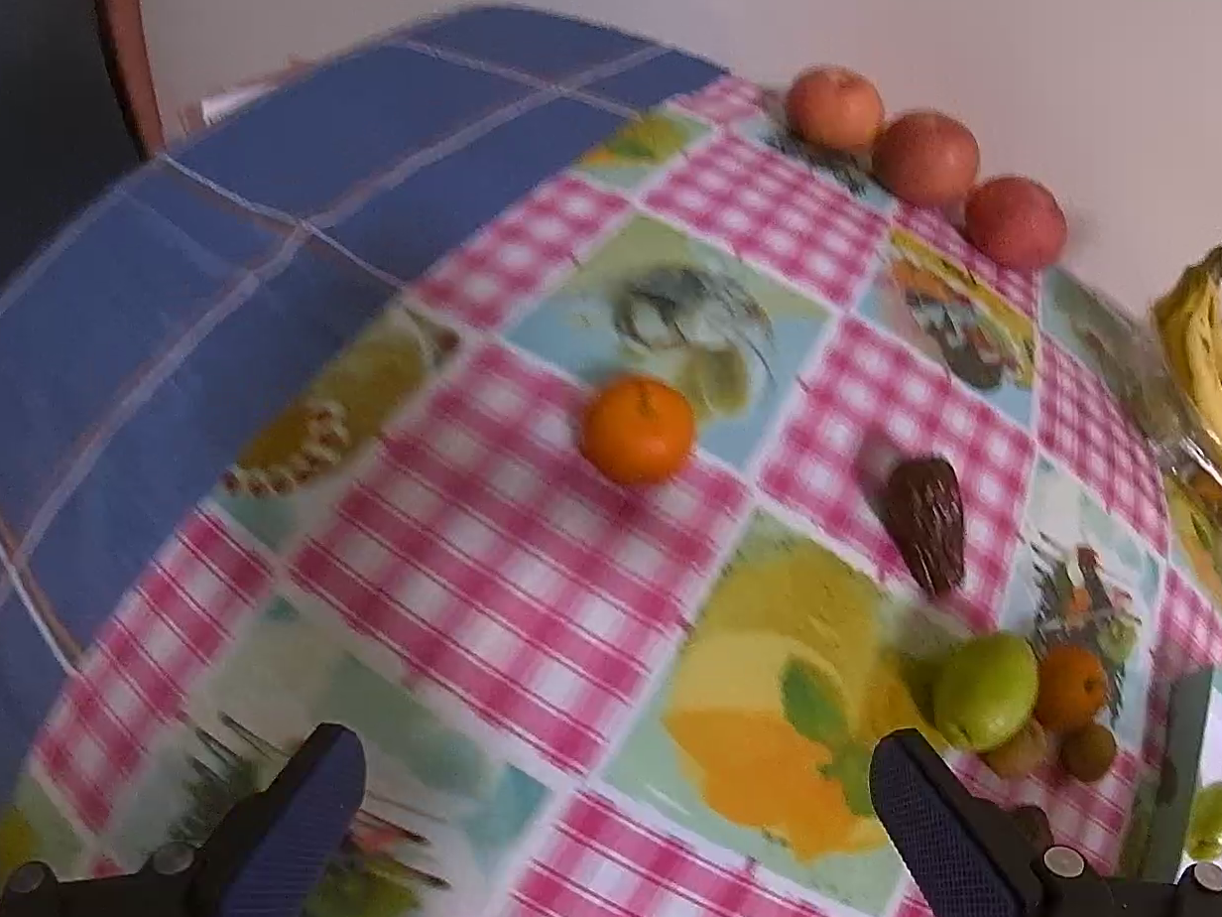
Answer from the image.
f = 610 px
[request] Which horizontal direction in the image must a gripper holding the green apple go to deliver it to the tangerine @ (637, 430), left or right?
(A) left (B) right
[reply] (A)
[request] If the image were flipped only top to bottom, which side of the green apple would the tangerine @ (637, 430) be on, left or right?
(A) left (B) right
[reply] (A)
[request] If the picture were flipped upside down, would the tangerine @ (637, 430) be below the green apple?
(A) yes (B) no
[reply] (A)
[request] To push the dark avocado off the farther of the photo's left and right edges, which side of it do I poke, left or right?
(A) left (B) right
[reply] (B)
